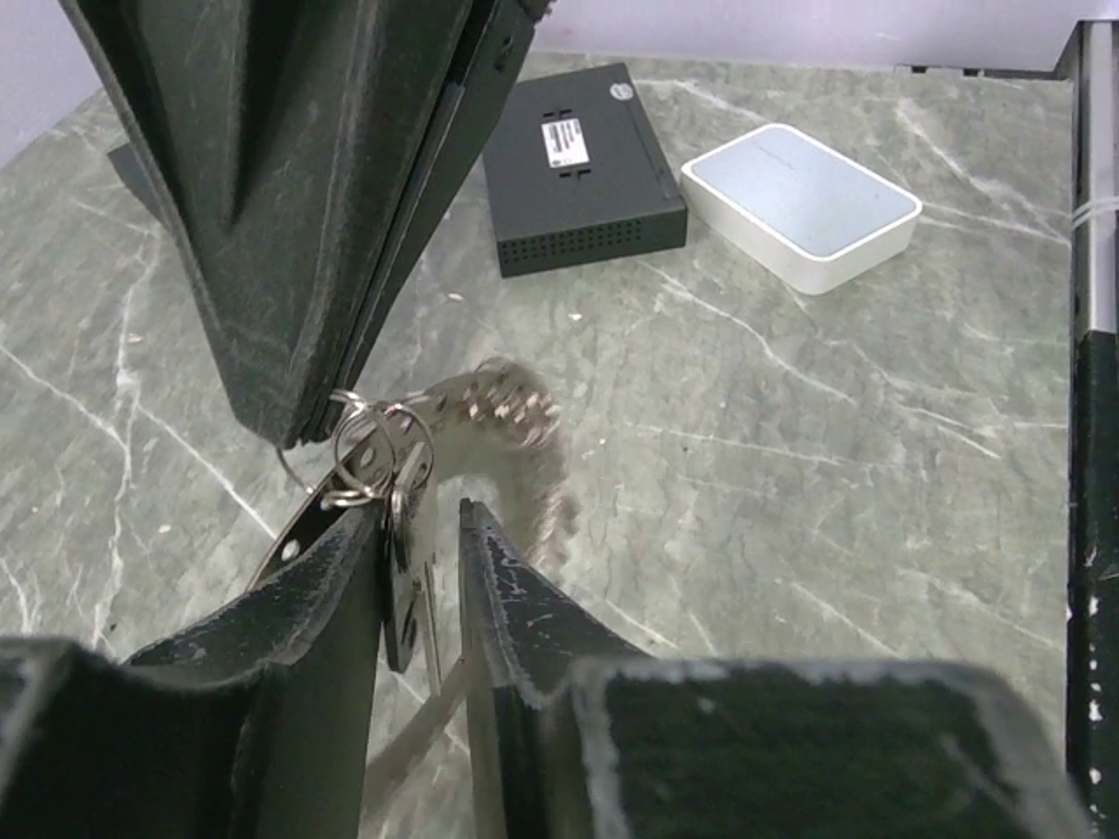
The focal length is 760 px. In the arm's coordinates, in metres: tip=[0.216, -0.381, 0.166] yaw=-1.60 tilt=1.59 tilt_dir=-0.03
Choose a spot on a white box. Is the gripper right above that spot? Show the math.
White box: at (817, 217)
Where the gripper would land: (421, 512)
Gap right in the image ≈ 0.164 m
Gap up in the image ≈ 0.236 m
Image right, in the arm's axes = (cos(yaw), sin(yaw)) = (cos(-1.60), sin(-1.60)) = (-0.029, -1.000)
Image up, in the arm's axes = (-sin(yaw), cos(yaw)) = (1.000, -0.029)
Move = gap right · image right + gap up · image up = 0.164 · (-0.029, -1.000) + 0.236 · (1.000, -0.029) = (0.231, -0.171) m
Goal = tip + move = (0.216, -0.381) + (0.231, -0.171) = (0.447, -0.552) m
Length of the move = √(0.231² + (-0.171)²) = 0.287 m
Lined up (within 0.02 m)? 0.287 ≥ 0.02, so no
